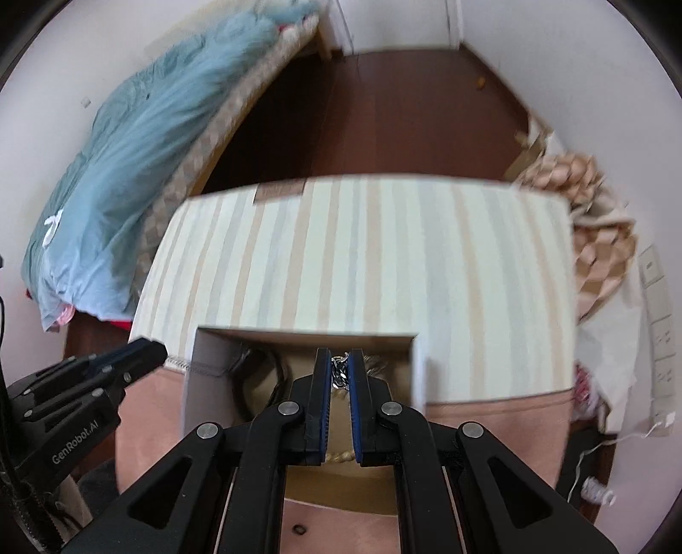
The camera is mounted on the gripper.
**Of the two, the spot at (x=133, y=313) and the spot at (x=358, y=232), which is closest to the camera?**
The spot at (x=358, y=232)

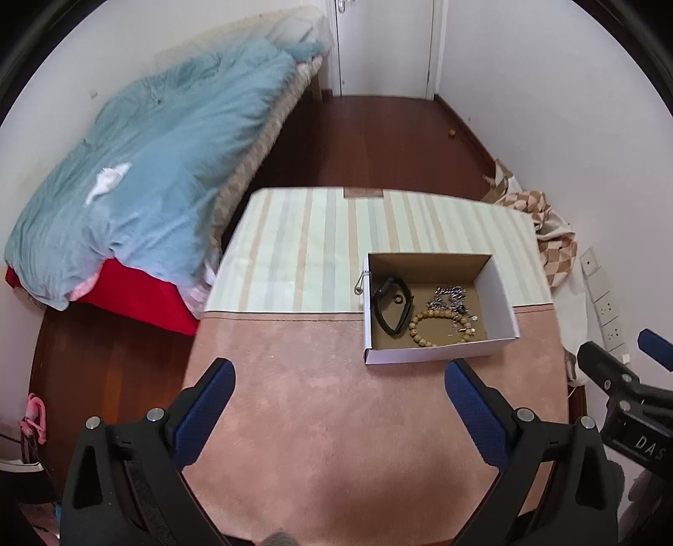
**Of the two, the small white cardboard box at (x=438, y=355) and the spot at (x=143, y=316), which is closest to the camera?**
The small white cardboard box at (x=438, y=355)

